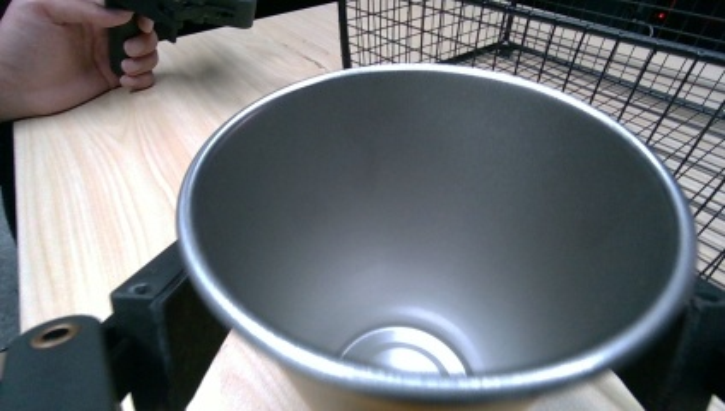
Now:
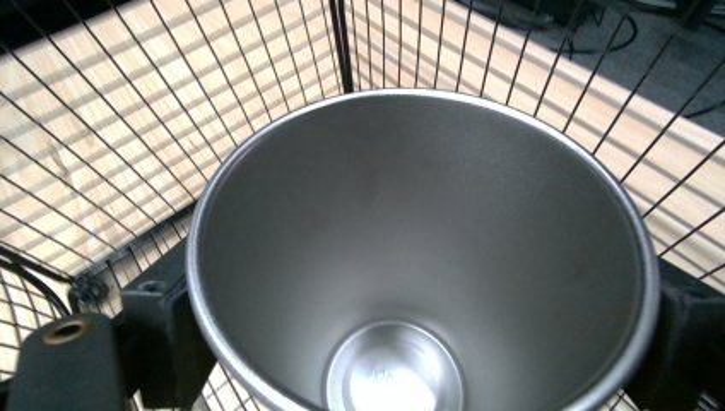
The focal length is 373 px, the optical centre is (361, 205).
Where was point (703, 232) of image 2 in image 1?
out of view
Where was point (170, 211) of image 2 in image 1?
hidden
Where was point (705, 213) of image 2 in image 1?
out of view
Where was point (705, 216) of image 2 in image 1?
out of view
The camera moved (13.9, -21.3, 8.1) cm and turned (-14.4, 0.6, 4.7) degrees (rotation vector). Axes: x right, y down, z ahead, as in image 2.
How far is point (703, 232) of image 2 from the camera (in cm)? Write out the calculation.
In image 1: out of view, so can't triangulate
Depth by eye ≈ 19.6 cm
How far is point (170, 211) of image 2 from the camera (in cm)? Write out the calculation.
In image 1: hidden, so can't triangulate
Depth by eye ≈ 23.2 cm
